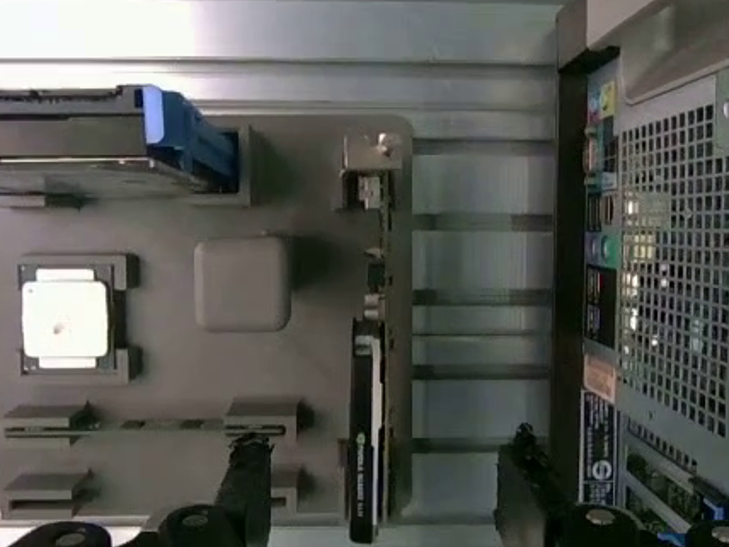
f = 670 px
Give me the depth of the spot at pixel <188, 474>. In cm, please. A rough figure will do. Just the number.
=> 35
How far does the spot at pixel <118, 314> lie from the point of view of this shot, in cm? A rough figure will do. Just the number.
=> 34
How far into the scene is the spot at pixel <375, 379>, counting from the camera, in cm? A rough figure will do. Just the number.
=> 28
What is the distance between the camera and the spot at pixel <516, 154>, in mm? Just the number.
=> 353
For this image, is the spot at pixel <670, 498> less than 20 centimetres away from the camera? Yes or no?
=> no
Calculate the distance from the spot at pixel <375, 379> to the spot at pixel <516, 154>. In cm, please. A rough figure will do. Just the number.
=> 15
